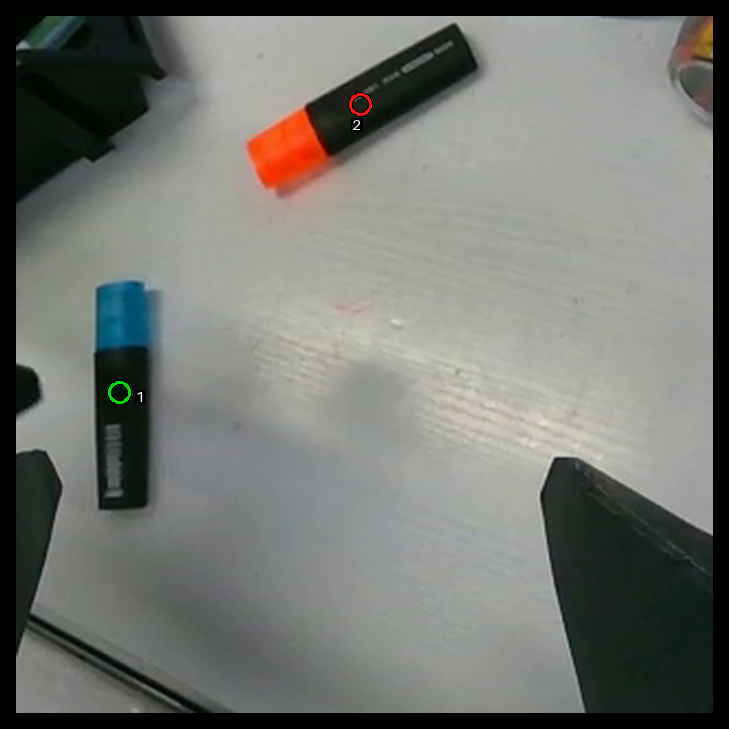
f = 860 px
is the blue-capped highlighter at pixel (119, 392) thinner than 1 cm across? no
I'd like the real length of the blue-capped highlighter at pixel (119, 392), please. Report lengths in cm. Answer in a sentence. A ruler laid along the blue-capped highlighter at pixel (119, 392) would read about 10.4 cm.
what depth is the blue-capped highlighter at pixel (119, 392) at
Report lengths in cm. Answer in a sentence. Judging by eye, the blue-capped highlighter at pixel (119, 392) is 38.5 cm from the camera.
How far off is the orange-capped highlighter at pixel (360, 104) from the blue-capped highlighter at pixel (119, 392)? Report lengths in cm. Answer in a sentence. The estimated distance from the orange-capped highlighter at pixel (360, 104) to the blue-capped highlighter at pixel (119, 392) is 16.4 cm.
